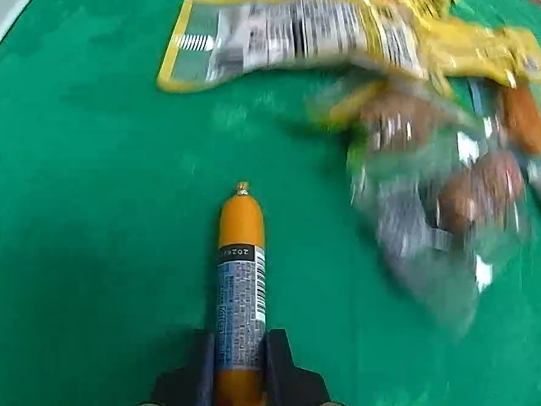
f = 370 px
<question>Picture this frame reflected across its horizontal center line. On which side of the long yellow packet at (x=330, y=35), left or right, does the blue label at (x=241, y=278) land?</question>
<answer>left</answer>
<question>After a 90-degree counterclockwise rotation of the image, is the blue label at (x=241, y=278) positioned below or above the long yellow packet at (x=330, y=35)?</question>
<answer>below</answer>
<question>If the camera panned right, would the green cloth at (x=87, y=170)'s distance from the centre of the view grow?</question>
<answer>yes</answer>
